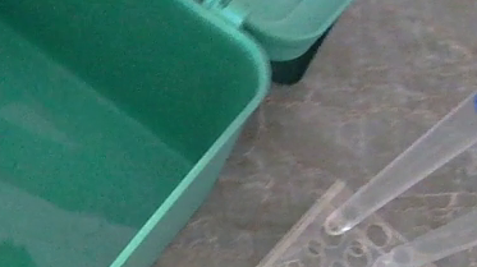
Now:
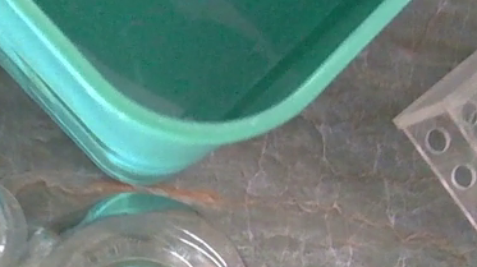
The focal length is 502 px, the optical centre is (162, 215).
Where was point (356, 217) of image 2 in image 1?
out of view
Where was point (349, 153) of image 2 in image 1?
out of view
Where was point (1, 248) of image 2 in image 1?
out of view
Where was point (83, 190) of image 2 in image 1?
out of view
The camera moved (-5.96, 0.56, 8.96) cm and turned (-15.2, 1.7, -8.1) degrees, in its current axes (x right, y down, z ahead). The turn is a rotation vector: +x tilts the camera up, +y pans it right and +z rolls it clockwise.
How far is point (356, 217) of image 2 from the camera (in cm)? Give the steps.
In image 1: out of view, so can't triangulate
Estimated depth ≈ 20.8 cm
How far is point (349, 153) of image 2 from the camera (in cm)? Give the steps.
In image 1: out of view, so can't triangulate
Estimated depth ≈ 20.9 cm
